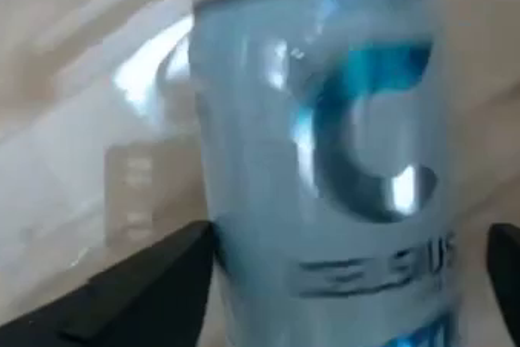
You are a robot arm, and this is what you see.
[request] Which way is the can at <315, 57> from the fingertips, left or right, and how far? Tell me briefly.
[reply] Taken left-right from the claw, the can at <315, 57> is located 0.8 cm to the left.
